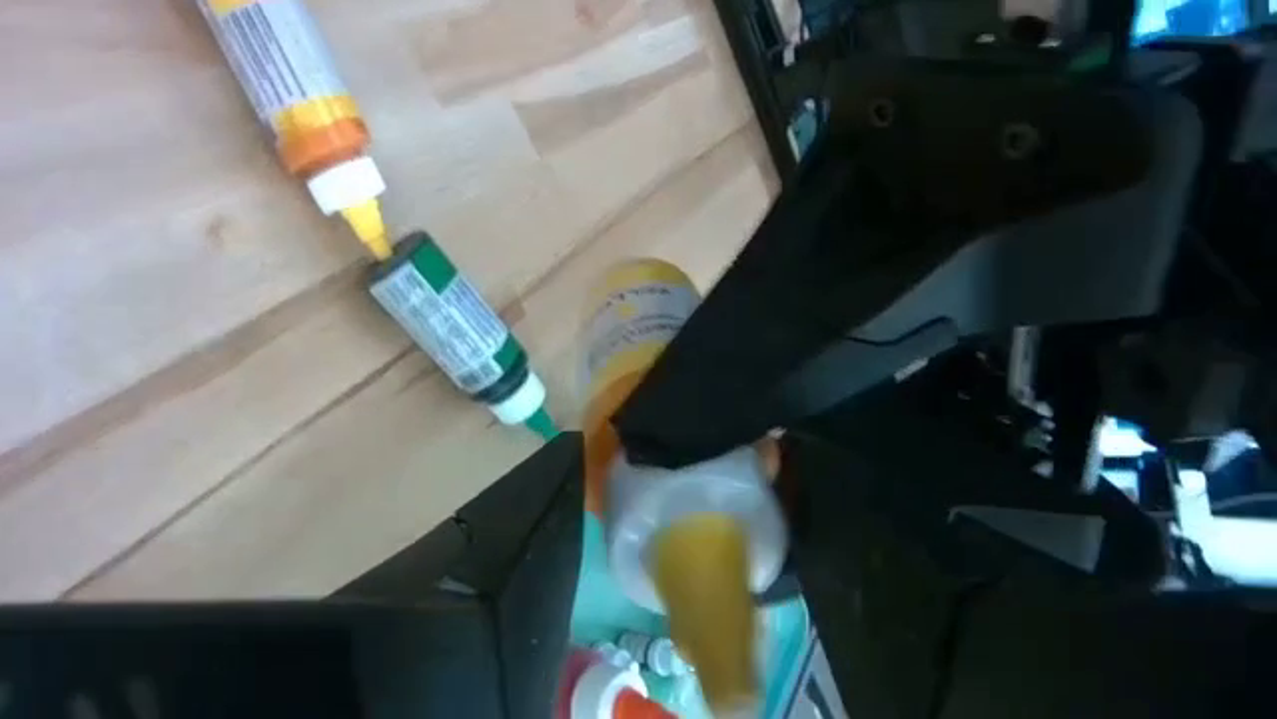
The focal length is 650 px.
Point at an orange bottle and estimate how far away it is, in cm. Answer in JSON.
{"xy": [268, 36], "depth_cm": 23.2}
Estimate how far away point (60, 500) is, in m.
0.199
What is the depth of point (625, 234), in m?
0.427
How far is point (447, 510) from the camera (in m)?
0.304
